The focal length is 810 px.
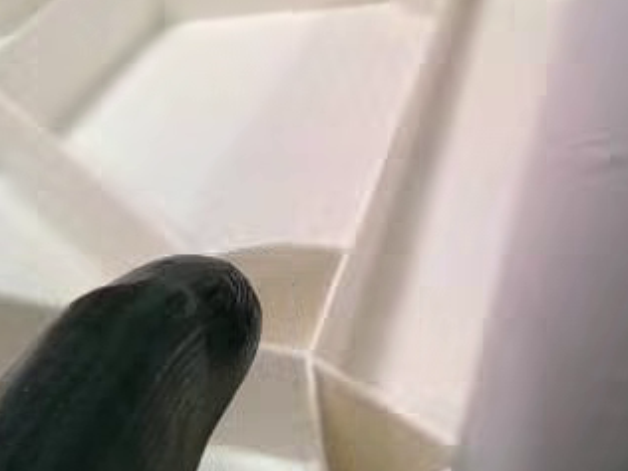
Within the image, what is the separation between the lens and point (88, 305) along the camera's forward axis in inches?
3.18

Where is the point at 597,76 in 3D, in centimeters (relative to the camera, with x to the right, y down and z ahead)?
(1.5, -0.9, 4.2)

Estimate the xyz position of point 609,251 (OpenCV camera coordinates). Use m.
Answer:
(0.016, 0.001, 0.043)

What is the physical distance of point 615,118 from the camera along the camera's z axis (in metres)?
0.042

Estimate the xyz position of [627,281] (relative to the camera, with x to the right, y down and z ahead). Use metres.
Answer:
(0.017, 0.002, 0.042)

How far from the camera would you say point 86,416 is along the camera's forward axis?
68 mm

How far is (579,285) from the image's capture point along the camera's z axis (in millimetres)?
44

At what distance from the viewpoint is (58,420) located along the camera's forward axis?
67mm

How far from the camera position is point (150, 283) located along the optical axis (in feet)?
0.282

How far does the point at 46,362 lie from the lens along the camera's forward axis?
0.072 m

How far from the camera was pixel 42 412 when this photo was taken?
67 millimetres

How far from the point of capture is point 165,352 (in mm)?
75
